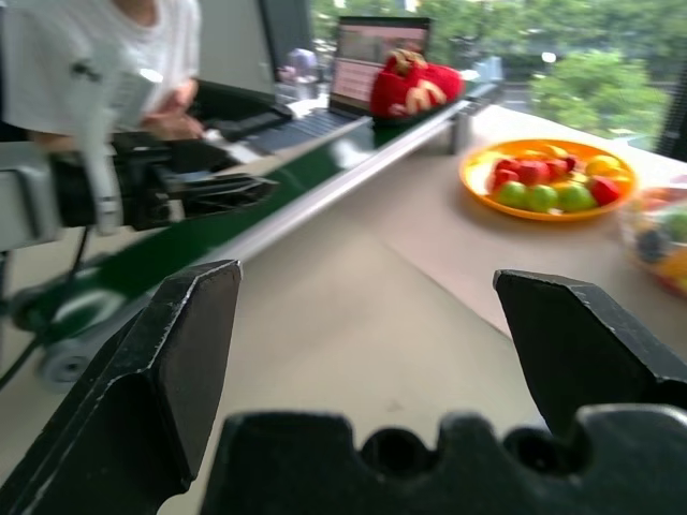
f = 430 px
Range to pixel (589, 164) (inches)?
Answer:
19.8 in.
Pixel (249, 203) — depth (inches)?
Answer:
12.0 in.
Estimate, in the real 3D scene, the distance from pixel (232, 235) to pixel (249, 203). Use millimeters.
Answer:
39 mm.
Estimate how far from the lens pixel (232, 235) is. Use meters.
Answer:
0.332 m.
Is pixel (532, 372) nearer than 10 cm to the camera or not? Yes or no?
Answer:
Yes.
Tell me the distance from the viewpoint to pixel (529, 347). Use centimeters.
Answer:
8.8 cm.
